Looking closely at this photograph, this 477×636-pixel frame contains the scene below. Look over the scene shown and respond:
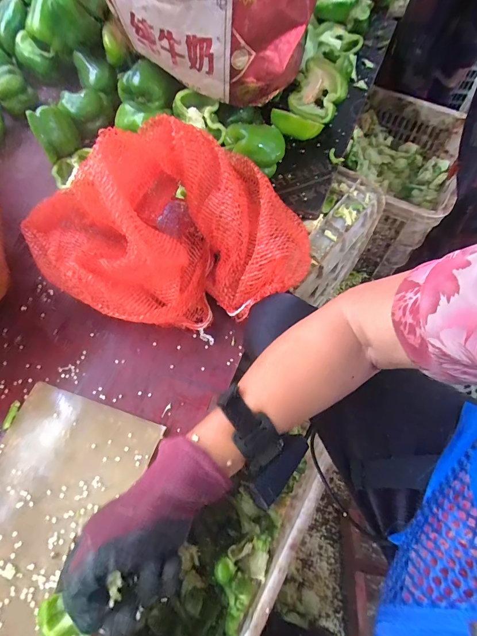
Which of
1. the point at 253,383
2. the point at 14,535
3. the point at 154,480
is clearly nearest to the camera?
the point at 154,480

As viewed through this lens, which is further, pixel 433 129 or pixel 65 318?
pixel 433 129

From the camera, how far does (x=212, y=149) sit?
42.9 cm

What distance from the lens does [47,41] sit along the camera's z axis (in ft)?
1.881

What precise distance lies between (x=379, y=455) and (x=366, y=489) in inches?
1.46

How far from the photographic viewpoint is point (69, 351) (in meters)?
0.450

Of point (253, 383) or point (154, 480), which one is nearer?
point (154, 480)

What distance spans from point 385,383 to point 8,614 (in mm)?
448

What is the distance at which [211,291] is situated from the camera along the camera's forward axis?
467 mm

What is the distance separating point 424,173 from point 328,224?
1.608 ft

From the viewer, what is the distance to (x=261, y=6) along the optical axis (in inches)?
15.70

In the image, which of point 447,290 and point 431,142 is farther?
point 431,142

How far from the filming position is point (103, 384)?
43.0cm

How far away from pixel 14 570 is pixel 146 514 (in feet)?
0.753

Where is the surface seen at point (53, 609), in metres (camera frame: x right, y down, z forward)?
(-0.131, 0.206, 0.230)

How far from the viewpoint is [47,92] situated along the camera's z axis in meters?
0.692

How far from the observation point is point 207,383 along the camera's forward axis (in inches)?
16.73

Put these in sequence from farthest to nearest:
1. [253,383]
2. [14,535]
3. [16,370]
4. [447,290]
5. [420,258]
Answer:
[420,258] → [16,370] → [14,535] → [253,383] → [447,290]

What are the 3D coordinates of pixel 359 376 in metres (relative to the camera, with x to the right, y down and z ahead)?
(0.108, 0.052, 0.289)

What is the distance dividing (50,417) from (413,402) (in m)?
0.427

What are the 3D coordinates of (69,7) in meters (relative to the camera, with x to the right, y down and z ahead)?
(-0.268, -0.493, 0.516)

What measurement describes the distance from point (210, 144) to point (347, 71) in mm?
464

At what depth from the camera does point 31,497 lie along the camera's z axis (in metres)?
0.369
